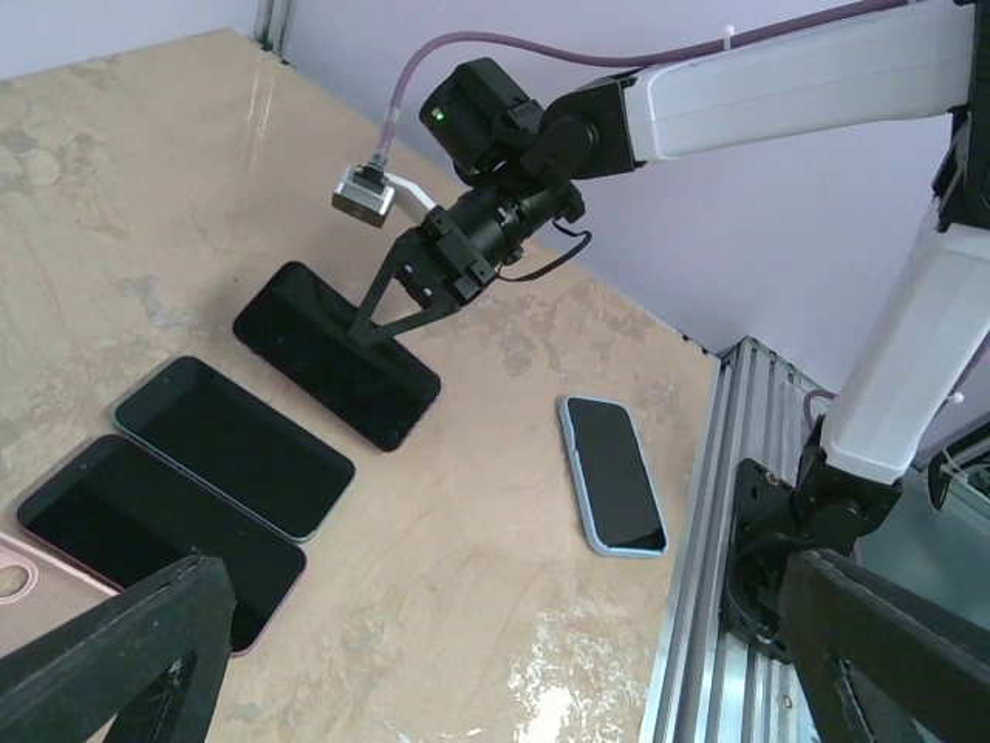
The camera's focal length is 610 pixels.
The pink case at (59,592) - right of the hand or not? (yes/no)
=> No.
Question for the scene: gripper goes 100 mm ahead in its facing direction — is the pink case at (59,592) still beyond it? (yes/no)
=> Yes.
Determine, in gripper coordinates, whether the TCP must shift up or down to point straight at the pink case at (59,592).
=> Down.
